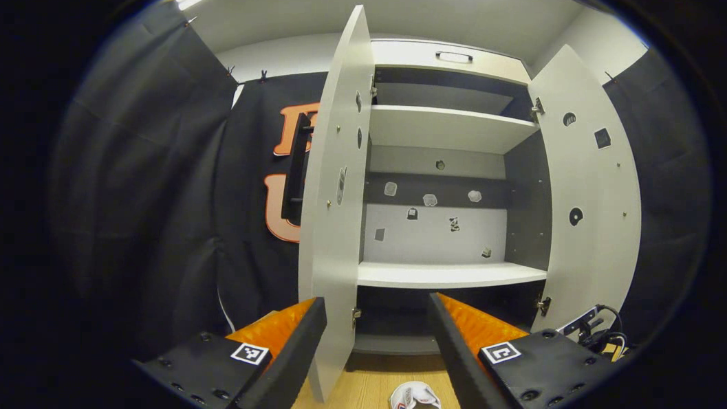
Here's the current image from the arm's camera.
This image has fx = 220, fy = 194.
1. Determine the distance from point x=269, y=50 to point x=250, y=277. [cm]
185.5 cm.
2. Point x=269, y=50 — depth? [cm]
124.5 cm.
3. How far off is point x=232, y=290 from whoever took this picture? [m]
0.885 m.
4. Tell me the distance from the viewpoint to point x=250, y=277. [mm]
902 mm.
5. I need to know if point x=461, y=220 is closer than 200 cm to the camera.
Yep.
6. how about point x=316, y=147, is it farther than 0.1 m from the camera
Yep.
